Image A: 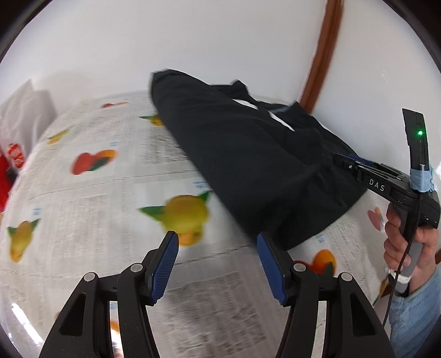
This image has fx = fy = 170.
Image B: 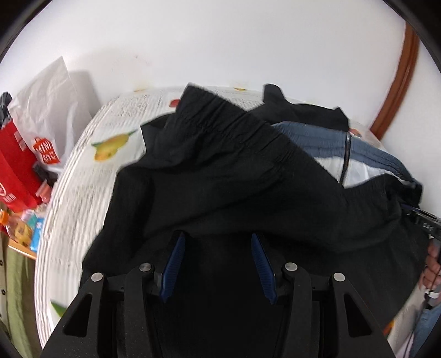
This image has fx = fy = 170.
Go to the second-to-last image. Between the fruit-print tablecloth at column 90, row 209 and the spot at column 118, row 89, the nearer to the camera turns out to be the fruit-print tablecloth at column 90, row 209.
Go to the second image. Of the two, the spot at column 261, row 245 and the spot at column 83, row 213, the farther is the spot at column 83, row 213.
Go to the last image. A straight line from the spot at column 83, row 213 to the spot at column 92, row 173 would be six centimetres long.
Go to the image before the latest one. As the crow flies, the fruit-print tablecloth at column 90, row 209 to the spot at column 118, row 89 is forty-three centimetres.
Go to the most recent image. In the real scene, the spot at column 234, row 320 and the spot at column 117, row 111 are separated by thirty-seven centimetres, point to point.
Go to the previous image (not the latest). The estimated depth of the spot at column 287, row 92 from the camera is fifty-six centimetres.
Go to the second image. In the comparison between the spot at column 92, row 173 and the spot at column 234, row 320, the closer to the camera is the spot at column 234, row 320.
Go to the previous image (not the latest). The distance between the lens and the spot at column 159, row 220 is sixteen centimetres.
